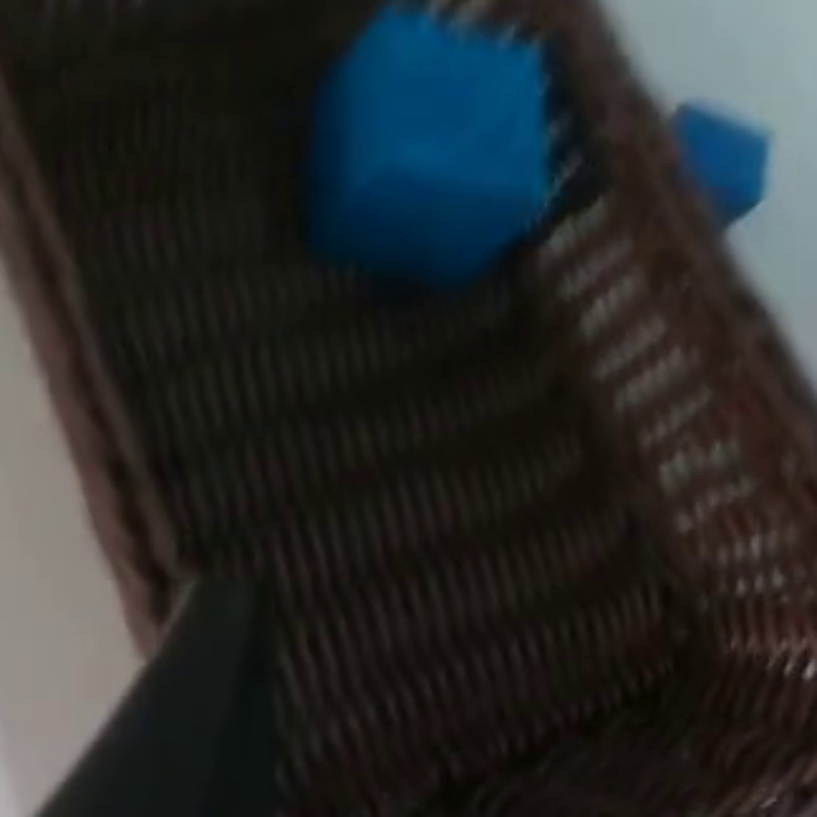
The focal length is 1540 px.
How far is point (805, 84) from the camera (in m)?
0.548
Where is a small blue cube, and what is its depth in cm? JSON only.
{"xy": [427, 165], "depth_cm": 39.2}
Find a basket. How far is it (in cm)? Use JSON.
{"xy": [550, 513], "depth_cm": 42.5}
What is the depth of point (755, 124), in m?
0.532
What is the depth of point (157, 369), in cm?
40.7
